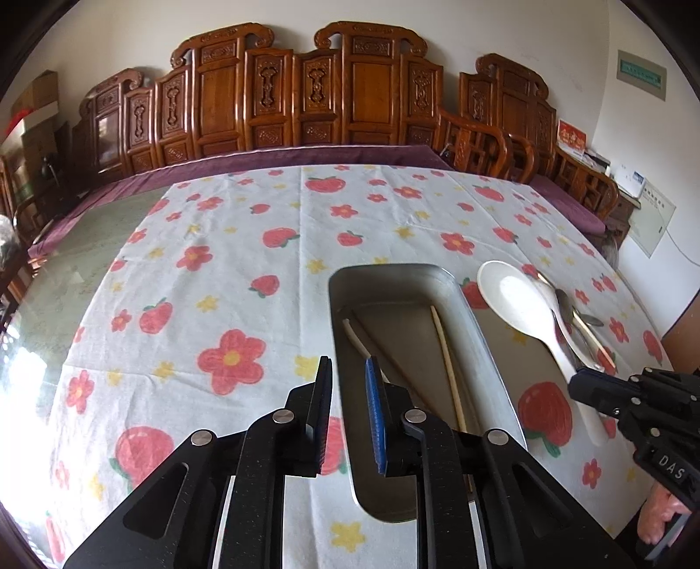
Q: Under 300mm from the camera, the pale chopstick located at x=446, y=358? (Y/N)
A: Y
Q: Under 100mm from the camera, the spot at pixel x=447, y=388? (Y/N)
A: N
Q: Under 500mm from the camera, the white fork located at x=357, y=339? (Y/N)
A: Y
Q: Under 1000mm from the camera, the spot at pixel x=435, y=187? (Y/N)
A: Y
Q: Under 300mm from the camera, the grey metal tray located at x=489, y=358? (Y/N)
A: Y
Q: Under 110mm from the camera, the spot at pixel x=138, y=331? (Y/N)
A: N
